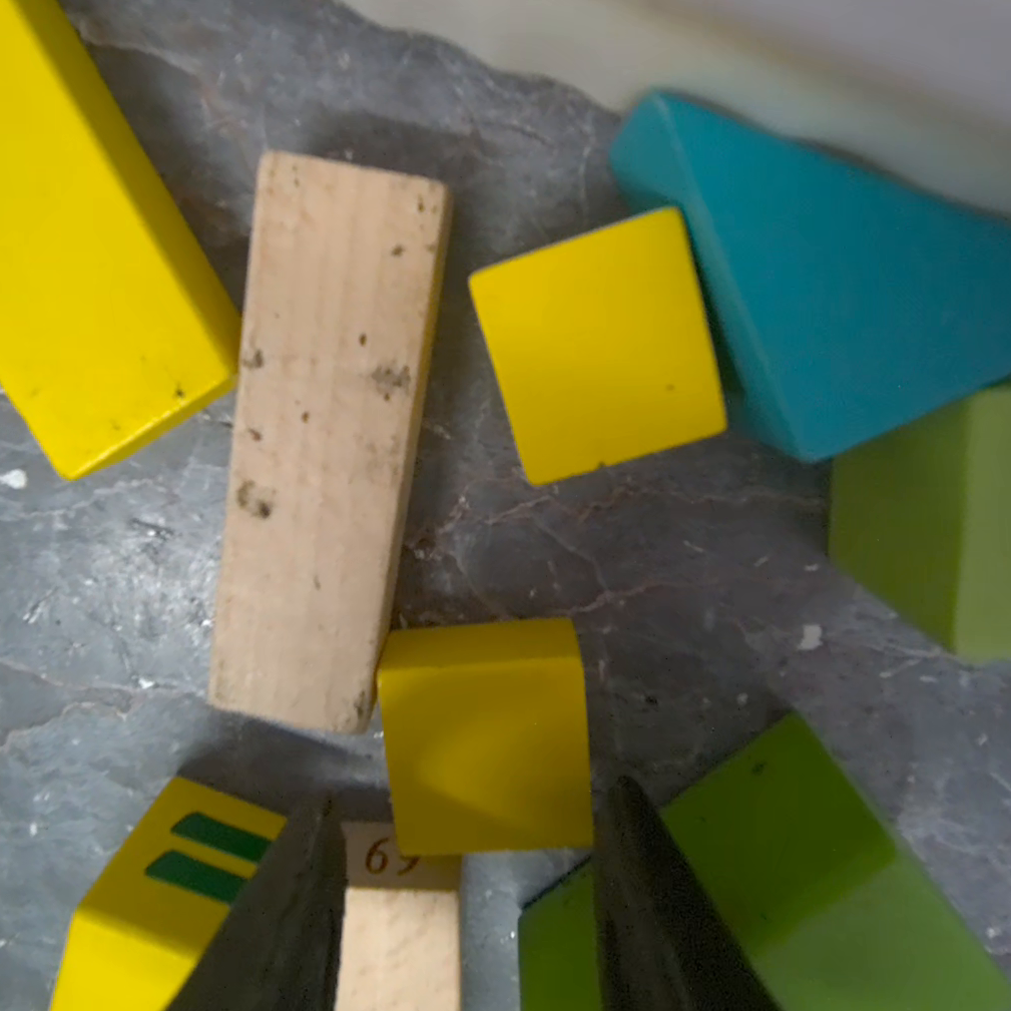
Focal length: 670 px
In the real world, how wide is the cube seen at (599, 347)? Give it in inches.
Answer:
1.0 inches
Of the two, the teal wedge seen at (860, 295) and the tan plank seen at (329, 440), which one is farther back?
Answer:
the tan plank
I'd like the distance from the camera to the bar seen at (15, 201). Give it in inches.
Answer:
3.5 inches
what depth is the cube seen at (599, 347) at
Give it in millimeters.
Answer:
78 millimeters
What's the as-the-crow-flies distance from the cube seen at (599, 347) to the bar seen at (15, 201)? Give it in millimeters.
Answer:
78 millimeters
